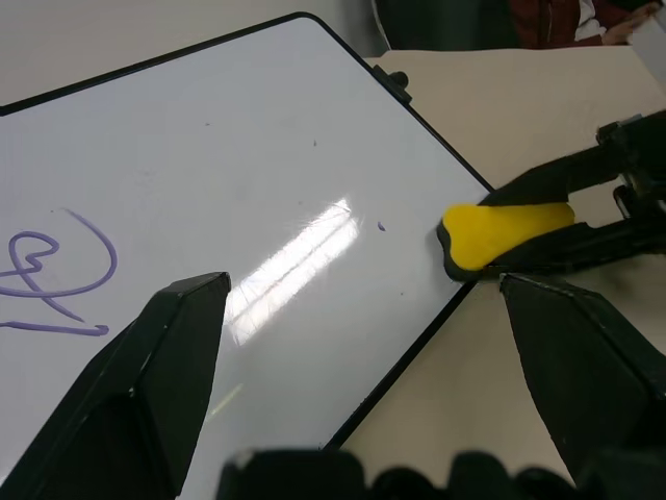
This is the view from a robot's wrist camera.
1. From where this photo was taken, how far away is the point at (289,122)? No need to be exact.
Roughly 23 cm
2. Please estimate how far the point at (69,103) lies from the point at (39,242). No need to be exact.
Roughly 8 cm
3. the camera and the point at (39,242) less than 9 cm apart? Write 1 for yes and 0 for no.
0
